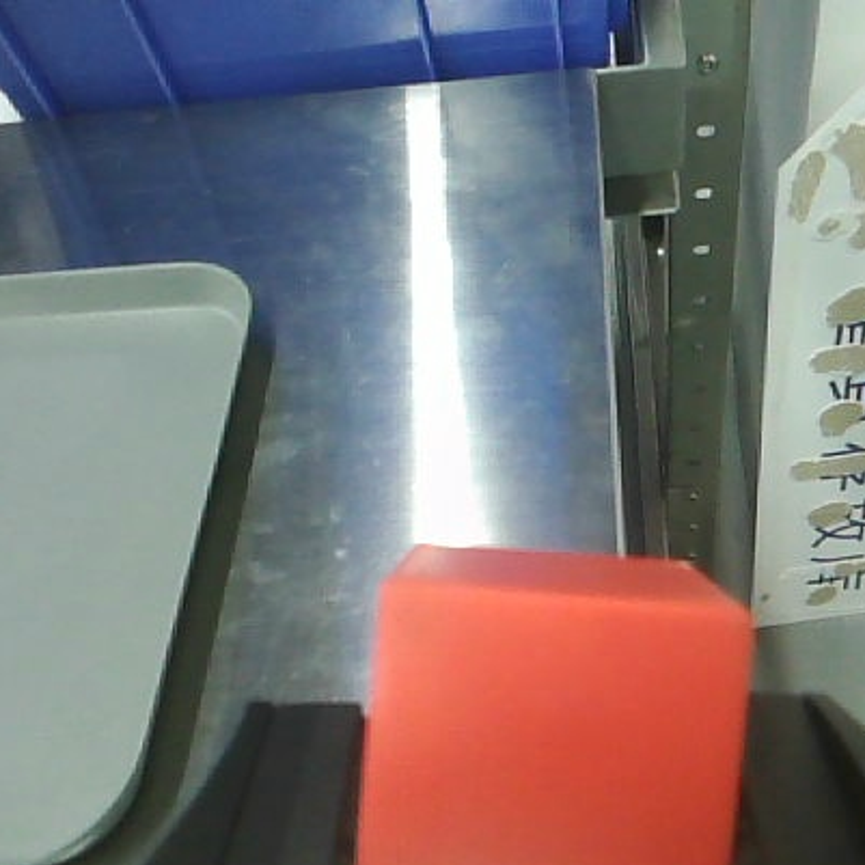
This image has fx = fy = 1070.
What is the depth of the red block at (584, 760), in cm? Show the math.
Real size ≈ 3.3 cm
Edge pixels: (365, 742), (739, 774)
Size in pixels = √((739 - 365)² + (774 - 742)²) = 375 px
Distance from the camera = focal length · real size / size in pixels = 1070 · 3.3 / 375 = 9.4 cm
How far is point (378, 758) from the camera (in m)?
0.09
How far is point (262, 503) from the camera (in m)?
0.37
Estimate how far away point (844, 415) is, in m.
0.95
